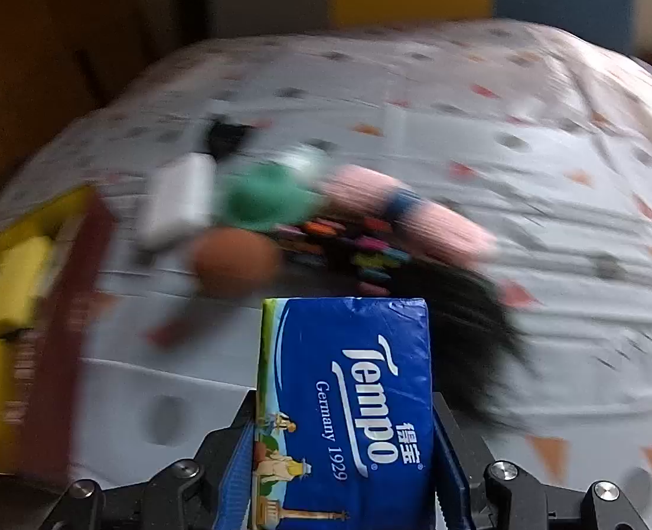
How far back from the lens is the blue Tempo tissue pack at (346, 418)? A rough figure will do.
4 inches
Range to the surface at (314, 377)? A rough figure will do.
4 inches
Tell me if the tablecloth at (612, 305) is farther away than the surface at (599, 156).
no
camera distance: the surface at (525, 268) less than the surface at (159, 36)?
yes
Report the depth value at the surface at (586, 273). A rough figure will do.
9 inches
